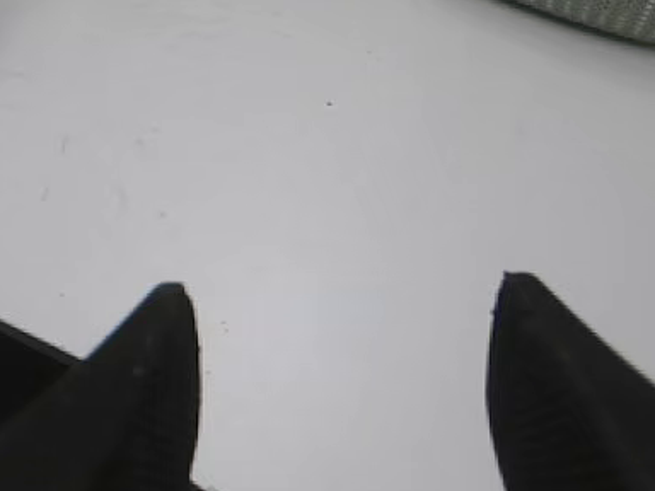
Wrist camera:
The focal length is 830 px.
how far away is point (x=591, y=321) from the camera in this shot
Report lengths in mm. Number only.
Answer:
363
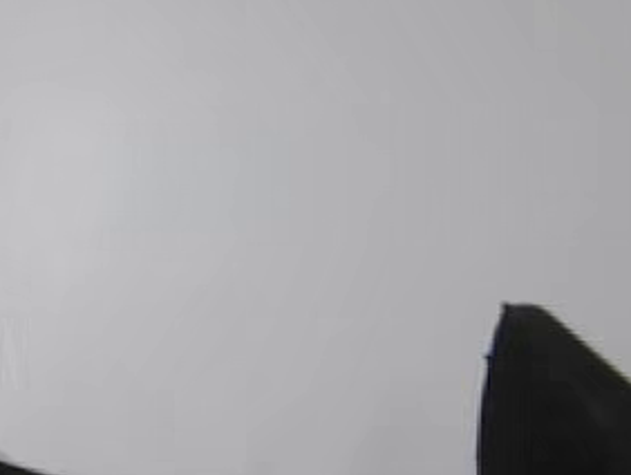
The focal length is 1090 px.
how far away is point (x=345, y=162) from the camera in this shot
Report lengths in mm. Number only.
Answer:
345
